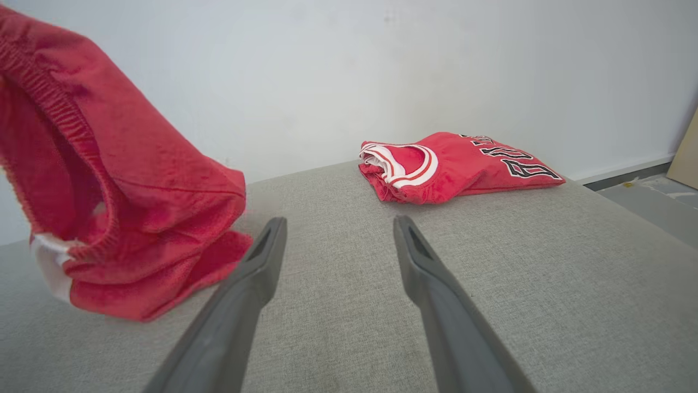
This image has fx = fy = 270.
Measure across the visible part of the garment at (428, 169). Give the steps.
Physical size ≈ 20.4 cm
Opposite edges: (365, 177), (532, 156)
Size in pixels = √((532 - 365)² + (177 - 156)²) = 168 px
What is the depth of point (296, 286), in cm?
22.1
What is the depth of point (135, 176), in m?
0.166
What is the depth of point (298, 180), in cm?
40.7
